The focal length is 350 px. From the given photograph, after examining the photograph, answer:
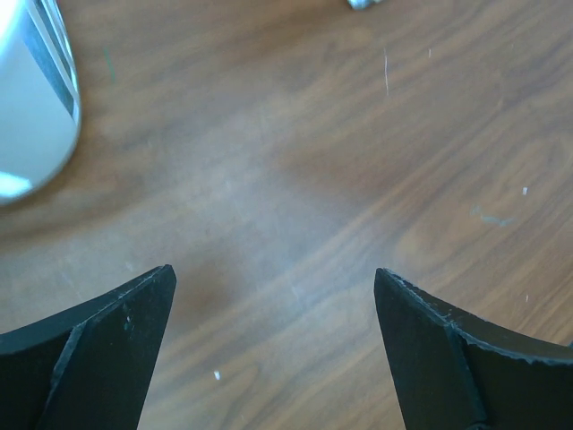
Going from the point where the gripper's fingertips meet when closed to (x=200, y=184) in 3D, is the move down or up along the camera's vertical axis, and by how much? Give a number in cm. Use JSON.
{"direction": "up", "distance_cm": 5.0}

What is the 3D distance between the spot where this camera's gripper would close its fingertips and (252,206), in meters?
0.14

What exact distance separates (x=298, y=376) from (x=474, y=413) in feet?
0.75

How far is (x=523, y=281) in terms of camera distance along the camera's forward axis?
352 millimetres

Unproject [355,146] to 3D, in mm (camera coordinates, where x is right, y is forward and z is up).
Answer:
(57, 312, 64)

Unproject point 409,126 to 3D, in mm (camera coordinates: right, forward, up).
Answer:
(112, 331, 87)

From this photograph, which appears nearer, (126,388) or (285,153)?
(126,388)

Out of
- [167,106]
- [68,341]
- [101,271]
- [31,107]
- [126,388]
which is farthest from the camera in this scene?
[167,106]

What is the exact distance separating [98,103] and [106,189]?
0.212ft

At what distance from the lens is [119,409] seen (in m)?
0.10

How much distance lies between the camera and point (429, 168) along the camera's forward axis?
0.33 m

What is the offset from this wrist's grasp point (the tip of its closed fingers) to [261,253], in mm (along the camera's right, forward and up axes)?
(-16, 130, -4)

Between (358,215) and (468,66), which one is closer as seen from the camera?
(358,215)

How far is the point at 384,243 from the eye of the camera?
31.1 centimetres

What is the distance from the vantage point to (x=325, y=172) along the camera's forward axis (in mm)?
301

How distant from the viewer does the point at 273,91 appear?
11.62 inches

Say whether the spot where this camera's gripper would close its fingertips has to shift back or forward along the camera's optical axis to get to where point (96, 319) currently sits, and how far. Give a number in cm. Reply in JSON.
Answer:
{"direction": "back", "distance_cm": 6.0}

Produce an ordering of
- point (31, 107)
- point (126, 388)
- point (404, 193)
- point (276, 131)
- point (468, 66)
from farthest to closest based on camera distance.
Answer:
1. point (468, 66)
2. point (404, 193)
3. point (276, 131)
4. point (31, 107)
5. point (126, 388)

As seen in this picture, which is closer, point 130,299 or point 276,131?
point 130,299

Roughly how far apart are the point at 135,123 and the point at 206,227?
9.5 centimetres

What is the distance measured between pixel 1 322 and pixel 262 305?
0.17m

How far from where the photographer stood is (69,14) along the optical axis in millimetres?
255

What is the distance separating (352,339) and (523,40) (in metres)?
0.38

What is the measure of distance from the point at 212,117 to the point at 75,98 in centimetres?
9.4

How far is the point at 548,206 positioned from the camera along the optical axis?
37.2cm

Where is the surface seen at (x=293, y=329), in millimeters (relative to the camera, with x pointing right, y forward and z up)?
(1, 280, -89)

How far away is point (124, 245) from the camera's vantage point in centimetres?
25.1
